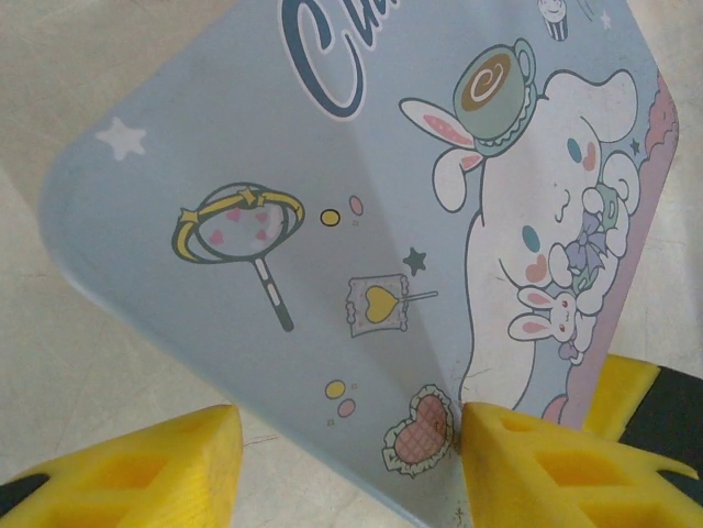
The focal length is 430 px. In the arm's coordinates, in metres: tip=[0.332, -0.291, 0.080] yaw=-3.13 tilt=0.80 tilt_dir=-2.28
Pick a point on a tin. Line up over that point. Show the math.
Tin: pixel (330, 143)
Going straight down, the gripper lands at: (348, 428)
Offset right in the picture ~ -0.010 m
Offset up in the picture ~ 0.058 m
Picture right, in the arm's axes = (cos(yaw), sin(yaw)) = (cos(-3.13), sin(-3.13)) = (-1.000, -0.012)
Picture up, in the arm's axes = (-sin(yaw), cos(yaw)) = (0.012, -1.000)
Move = offset right * picture right + offset up * picture up = -0.010 * (-1.000, -0.012) + 0.058 * (0.012, -1.000) = (0.011, -0.058) m
Goal = tip + move = (0.332, -0.291) + (0.011, -0.058) = (0.343, -0.349) m
Length of the move = sqrt(0.011**2 + (-0.058)**2) = 0.059 m
Lined up to begin with (within 0.02 m)? 0.059 >= 0.02, so no
